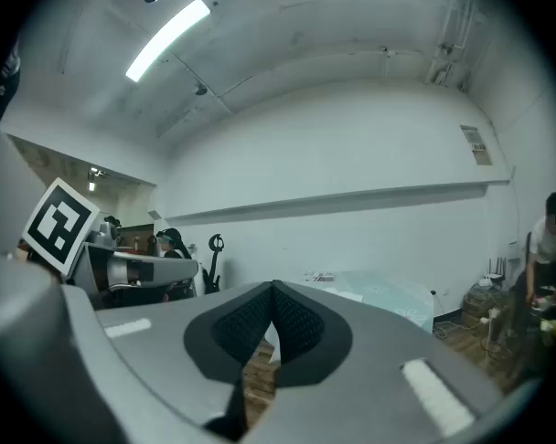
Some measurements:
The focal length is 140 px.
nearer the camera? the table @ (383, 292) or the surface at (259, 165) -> The table @ (383, 292), by the look of it.
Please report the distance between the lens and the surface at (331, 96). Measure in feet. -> Its depth is about 4.3 feet.
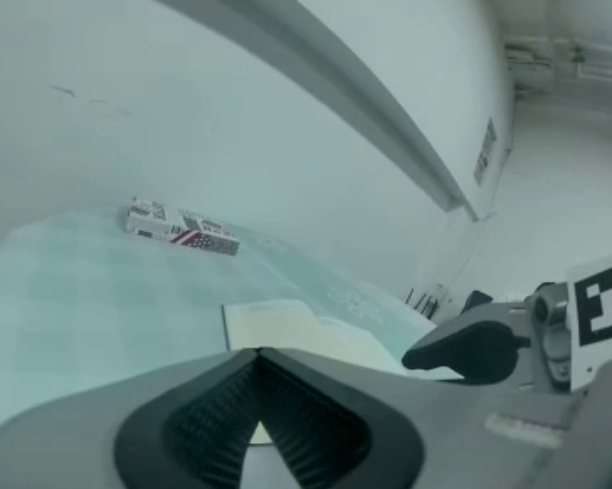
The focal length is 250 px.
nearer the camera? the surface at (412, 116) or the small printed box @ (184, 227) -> The small printed box @ (184, 227), by the look of it.
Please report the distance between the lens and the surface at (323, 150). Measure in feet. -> Its depth is about 3.5 feet.
